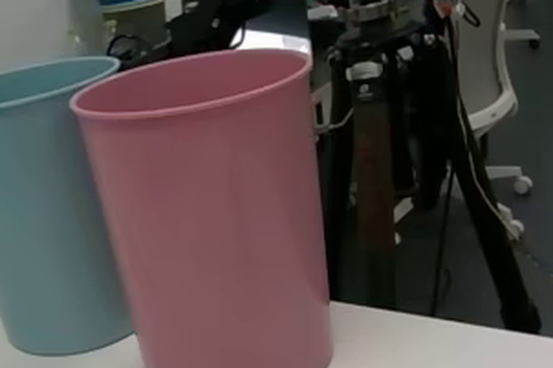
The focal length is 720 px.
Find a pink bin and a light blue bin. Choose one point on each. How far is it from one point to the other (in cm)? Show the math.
Pink bin: pixel (209, 196), depth ~ 43.3 cm
Light blue bin: pixel (17, 160), depth ~ 53.8 cm
Difference across the image ~ 14.4 cm
Depth difference = 53.8 - 43.3 = 10.5 cm
Straight-line distance = sqrt(difference across the image**2 + depth difference**2) = sqrt(14.4**2 + 10.5**2) = 17.8 cm
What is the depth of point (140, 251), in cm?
46.9
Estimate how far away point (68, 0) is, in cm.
209.1
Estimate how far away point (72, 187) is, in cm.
55.8
